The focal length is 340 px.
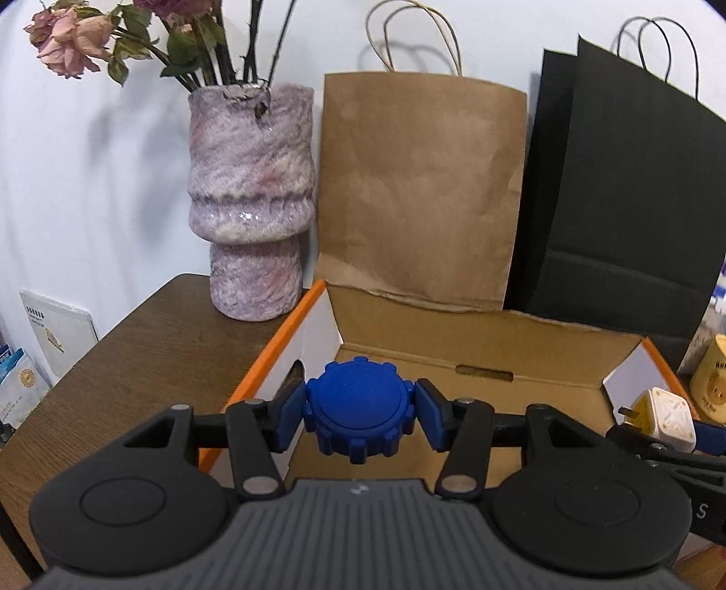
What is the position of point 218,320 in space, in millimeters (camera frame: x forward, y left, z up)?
(353, 159, -19)

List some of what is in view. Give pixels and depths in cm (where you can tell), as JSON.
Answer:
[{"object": "wooden table", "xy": [136, 354], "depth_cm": 28.7}, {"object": "open cardboard box", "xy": [481, 336], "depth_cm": 29.2}, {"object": "blue gear-shaped knob", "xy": [360, 409], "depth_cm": 13.2}, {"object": "brown paper bag", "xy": [422, 191], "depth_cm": 30.4}, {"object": "adapter", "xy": [665, 420]}, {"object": "purple vase", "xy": [252, 200], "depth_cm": 28.0}]

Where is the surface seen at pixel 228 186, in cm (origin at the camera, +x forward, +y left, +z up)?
(26.5, 11.5, 10.0)

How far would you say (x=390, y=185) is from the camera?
31.1 centimetres

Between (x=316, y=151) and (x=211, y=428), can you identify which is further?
(x=316, y=151)

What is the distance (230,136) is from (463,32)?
26.9cm

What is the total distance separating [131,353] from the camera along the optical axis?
28.6 centimetres

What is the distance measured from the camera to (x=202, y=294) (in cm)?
39.8

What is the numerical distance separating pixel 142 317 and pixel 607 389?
1.717 ft

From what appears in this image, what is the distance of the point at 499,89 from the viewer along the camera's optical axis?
0.253 metres

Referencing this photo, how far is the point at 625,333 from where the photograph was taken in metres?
0.256

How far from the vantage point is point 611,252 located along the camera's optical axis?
9.83 inches

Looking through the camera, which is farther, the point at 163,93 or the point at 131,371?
the point at 163,93

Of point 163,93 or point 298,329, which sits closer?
point 298,329

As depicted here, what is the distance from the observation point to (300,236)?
37.1cm

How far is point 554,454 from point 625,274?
0.951 feet

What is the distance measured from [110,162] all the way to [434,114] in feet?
1.632

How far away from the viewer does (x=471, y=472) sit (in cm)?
6.4
